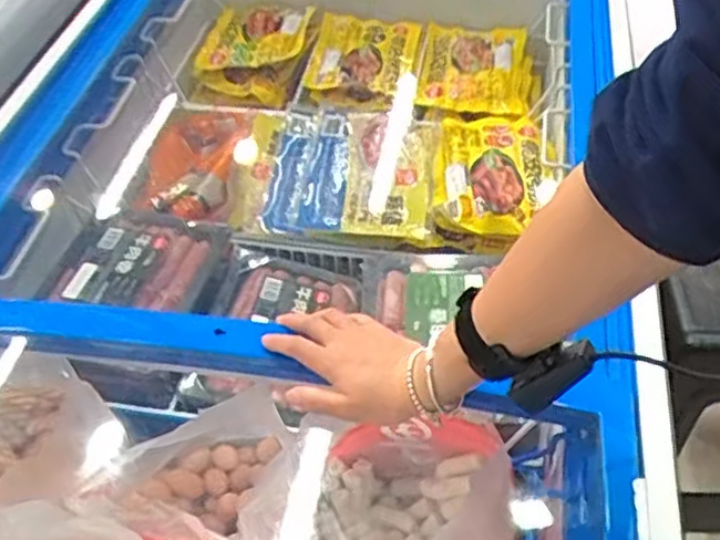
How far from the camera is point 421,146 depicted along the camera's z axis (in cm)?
113.6

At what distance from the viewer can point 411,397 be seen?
0.61 meters

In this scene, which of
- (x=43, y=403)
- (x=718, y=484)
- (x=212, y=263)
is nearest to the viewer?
(x=43, y=403)

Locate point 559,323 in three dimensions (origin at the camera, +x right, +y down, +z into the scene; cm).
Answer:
(13.4, 3.6, 51.0)

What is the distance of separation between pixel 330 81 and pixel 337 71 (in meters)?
0.03

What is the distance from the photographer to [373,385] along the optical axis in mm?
612

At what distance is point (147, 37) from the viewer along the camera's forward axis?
118.6 centimetres

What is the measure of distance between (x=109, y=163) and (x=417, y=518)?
0.62m

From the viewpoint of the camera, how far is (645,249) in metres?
0.44

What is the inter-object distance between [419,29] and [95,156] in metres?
0.68

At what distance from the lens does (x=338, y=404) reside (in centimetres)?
61.0

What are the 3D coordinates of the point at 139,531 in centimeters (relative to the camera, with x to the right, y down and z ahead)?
(-19.9, 23.6, 68.3)

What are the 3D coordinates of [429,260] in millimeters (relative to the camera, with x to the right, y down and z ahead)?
(85, -12, 930)

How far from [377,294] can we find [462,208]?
7.47 inches

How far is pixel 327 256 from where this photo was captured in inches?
39.45

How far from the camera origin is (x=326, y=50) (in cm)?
138.1

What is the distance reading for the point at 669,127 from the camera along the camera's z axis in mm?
357

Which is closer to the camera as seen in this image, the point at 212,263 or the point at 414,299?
the point at 414,299

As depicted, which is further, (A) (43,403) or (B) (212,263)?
(B) (212,263)

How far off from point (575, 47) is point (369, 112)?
323mm

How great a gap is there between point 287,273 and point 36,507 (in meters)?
0.42

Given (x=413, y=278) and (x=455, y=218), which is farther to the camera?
(x=455, y=218)

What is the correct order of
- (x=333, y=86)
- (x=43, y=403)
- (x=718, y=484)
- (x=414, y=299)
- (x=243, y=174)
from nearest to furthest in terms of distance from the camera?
(x=43, y=403)
(x=414, y=299)
(x=243, y=174)
(x=333, y=86)
(x=718, y=484)
